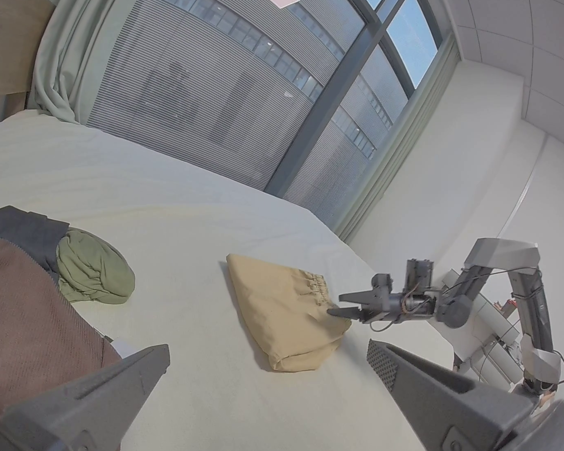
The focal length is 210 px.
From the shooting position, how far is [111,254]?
24.6cm

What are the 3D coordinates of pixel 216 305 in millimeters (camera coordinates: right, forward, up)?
(-113, 342, -138)

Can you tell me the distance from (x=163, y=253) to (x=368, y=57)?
1.841 m

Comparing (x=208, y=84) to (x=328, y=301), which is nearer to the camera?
(x=328, y=301)

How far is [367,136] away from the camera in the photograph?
1817 mm

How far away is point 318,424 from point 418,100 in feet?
7.821

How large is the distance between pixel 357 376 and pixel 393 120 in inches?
89.69

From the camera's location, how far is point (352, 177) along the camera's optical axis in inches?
78.25

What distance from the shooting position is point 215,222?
60.8 cm

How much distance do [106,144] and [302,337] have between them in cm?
94.3

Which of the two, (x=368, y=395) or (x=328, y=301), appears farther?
(x=328, y=301)

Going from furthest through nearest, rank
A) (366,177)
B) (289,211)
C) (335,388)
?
(366,177)
(289,211)
(335,388)

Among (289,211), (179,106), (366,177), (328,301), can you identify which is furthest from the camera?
(366,177)

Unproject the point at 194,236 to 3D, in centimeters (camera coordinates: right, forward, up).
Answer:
(-20.8, 47.9, -2.5)

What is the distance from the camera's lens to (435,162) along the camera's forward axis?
6.024ft

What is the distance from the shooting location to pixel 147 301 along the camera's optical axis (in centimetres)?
26.4

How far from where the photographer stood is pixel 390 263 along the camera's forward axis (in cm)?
198.3

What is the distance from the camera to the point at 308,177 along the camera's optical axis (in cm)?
169.5

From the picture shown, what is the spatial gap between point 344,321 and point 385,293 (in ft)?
0.414

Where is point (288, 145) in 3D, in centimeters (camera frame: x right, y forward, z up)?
(5.6, 156.7, 60.9)

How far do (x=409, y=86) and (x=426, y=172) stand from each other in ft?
2.862

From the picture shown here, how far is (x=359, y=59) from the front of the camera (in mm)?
1292

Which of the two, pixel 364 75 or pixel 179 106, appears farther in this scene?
pixel 364 75
